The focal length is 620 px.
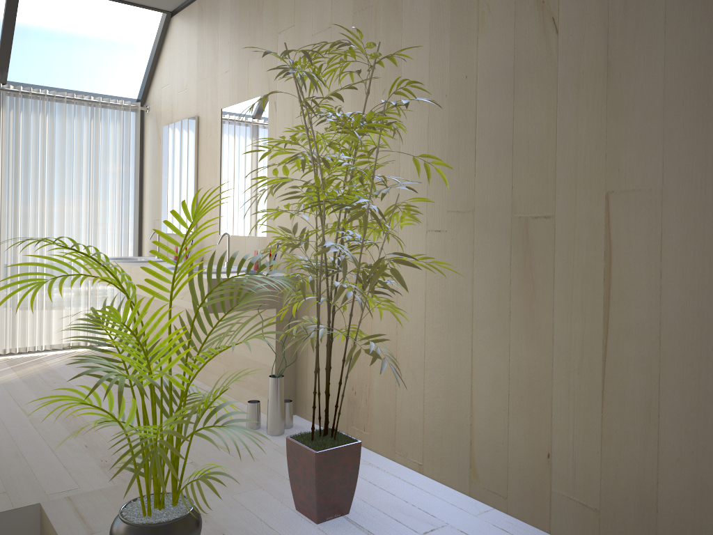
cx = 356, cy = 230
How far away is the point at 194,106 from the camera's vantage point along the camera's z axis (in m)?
4.59

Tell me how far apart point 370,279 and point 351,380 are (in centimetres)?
104

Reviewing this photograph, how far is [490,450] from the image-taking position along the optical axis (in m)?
2.33

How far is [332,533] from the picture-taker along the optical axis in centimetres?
209

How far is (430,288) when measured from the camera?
259 centimetres

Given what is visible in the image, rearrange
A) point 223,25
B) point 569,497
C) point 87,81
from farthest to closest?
point 87,81, point 223,25, point 569,497

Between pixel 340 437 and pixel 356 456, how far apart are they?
0.30 feet

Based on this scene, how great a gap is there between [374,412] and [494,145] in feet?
4.47

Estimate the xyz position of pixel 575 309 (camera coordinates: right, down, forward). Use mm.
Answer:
(729, 263, 2052)

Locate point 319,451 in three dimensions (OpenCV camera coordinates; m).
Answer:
(-0.13, 0.76, 2.13)

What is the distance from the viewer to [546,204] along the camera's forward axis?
215cm

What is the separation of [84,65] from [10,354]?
36.8 ft

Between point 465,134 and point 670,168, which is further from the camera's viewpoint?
point 465,134

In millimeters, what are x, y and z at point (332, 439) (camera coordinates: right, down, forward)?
(-87, 755, 2222)

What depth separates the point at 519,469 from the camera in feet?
7.30

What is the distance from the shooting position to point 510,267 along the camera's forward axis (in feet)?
7.43

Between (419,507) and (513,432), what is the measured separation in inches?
17.9

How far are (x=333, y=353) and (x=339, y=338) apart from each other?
97 millimetres

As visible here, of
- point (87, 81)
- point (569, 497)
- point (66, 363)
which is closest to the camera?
point (569, 497)

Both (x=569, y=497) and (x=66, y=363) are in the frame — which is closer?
(x=569, y=497)

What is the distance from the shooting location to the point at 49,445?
288 centimetres

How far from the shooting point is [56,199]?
16.3 feet

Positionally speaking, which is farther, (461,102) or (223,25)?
(223,25)
